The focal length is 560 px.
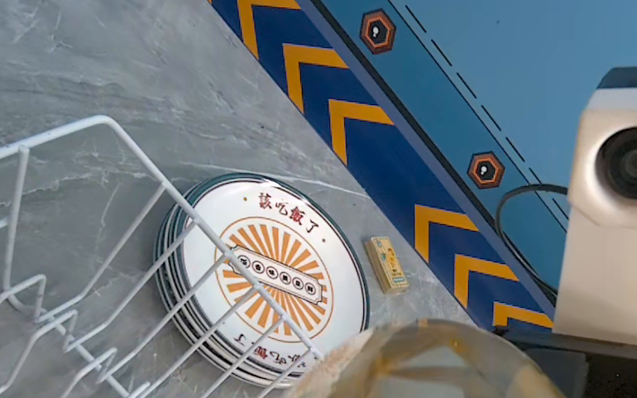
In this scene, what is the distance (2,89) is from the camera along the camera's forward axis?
0.477 meters

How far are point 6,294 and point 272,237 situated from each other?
19.6 cm

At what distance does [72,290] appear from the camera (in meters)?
0.415

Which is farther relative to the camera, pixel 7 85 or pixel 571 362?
pixel 7 85

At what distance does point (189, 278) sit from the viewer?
423 mm

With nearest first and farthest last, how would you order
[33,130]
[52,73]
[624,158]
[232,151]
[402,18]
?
[624,158] → [33,130] → [52,73] → [232,151] → [402,18]

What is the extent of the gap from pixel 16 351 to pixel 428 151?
47.8 centimetres

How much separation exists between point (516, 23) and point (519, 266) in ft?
0.894

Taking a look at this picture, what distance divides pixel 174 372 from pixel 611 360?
1.105ft

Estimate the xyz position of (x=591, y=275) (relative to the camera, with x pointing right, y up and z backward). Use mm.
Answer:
(85, -22, -161)

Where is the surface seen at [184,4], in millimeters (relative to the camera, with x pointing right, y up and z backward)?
(-133, 185, -666)

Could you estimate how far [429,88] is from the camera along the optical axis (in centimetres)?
67.0

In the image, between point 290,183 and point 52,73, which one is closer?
point 52,73

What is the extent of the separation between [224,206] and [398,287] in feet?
0.695

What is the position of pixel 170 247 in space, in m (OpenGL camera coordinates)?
(-0.098, -0.035, -0.407)

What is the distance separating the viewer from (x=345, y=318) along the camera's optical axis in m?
0.497

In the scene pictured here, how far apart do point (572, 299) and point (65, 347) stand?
331 millimetres

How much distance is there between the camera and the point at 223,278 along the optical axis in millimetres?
454

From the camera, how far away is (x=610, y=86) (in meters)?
0.152

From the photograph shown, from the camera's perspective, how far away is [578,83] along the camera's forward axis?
0.583 m

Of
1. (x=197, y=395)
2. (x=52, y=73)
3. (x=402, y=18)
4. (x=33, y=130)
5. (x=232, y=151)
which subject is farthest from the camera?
(x=402, y=18)

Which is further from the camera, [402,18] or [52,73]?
[402,18]

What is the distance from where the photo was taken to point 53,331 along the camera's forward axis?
39.2cm
